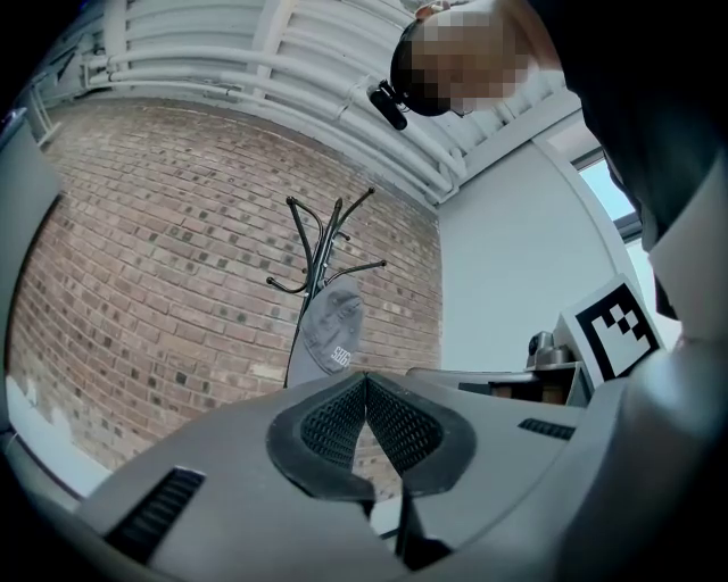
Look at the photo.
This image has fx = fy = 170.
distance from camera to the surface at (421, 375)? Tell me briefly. The surface at (421, 375) lies at roughly 12.6 centimeters from the camera.
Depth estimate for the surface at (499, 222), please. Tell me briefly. Looking through the camera, the surface at (499, 222) is about 99.2 centimeters away.
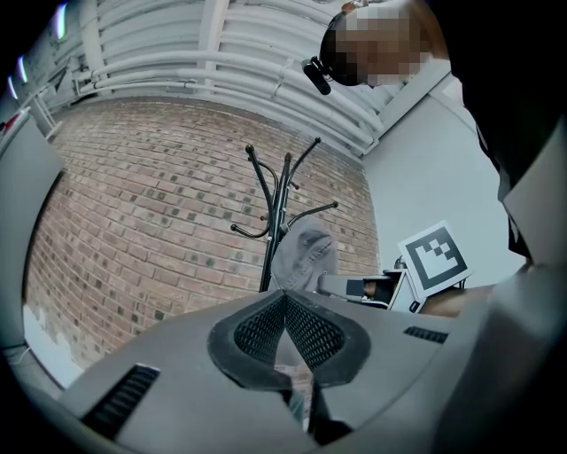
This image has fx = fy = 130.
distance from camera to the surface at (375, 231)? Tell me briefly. The surface at (375, 231) lies at roughly 102.9 centimeters from the camera.
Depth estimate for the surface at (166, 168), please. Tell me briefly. Looking through the camera, the surface at (166, 168) is about 57.5 centimeters away.
